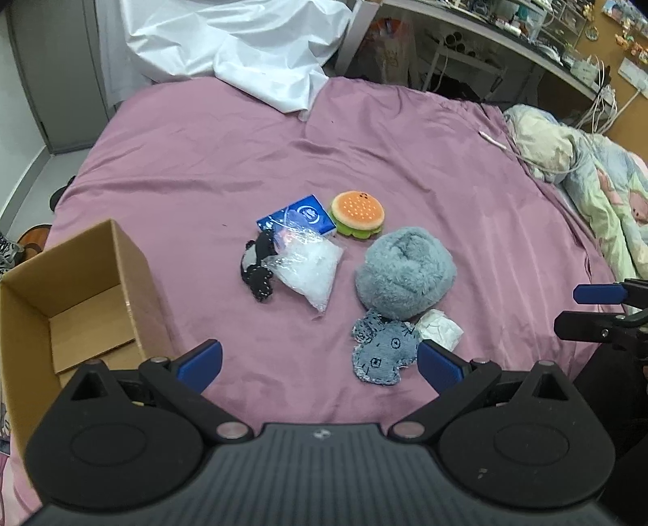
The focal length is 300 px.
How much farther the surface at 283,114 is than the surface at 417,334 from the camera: 0.207 m.
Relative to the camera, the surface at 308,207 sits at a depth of 0.335 m.
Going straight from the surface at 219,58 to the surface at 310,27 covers 0.244 m.
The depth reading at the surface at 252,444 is 0.054 m.
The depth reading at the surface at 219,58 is 0.522 m.
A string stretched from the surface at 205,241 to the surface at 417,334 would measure 0.247 m.
